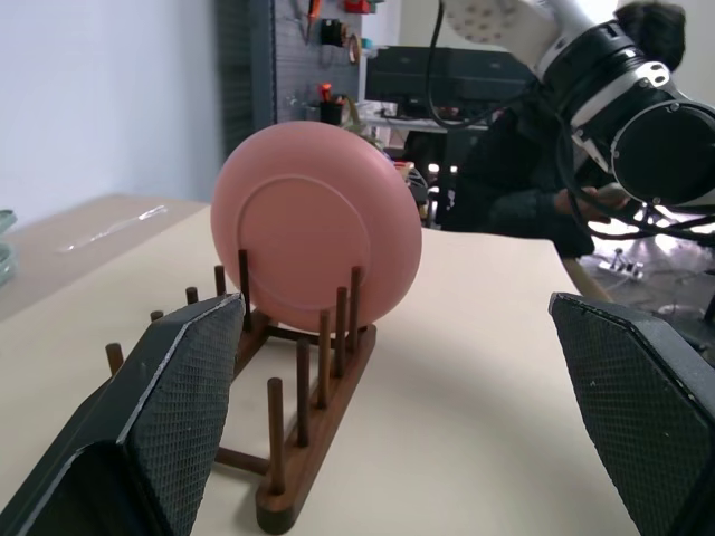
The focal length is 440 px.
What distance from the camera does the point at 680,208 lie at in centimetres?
28.6

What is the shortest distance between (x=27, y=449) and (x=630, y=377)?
0.349 meters

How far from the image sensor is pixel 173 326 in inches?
2.95

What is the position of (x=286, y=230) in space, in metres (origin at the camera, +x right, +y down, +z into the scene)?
(-0.057, -0.035, 0.358)

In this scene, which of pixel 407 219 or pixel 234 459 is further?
pixel 407 219

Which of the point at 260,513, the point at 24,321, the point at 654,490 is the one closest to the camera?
the point at 654,490

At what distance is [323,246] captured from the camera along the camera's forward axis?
355 millimetres

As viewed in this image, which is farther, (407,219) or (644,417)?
(407,219)

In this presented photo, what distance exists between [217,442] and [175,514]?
0.019 meters

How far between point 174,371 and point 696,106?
325mm

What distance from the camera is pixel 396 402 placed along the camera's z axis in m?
0.346

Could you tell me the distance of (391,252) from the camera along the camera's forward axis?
34.6 centimetres

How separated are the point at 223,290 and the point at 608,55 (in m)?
0.324

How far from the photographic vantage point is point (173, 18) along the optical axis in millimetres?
902

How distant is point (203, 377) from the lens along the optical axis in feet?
0.259

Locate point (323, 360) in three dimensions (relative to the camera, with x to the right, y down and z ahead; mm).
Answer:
(-23, 58, 296)

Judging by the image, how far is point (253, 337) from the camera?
38.7 centimetres

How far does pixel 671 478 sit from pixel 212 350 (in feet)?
0.256

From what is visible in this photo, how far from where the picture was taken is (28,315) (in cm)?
42.8

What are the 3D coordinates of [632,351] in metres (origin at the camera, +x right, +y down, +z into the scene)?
(0.046, 0.013, 0.073)

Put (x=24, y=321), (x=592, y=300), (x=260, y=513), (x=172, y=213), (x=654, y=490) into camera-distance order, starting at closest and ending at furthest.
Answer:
1. (x=654, y=490)
2. (x=592, y=300)
3. (x=260, y=513)
4. (x=24, y=321)
5. (x=172, y=213)

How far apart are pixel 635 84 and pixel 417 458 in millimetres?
287
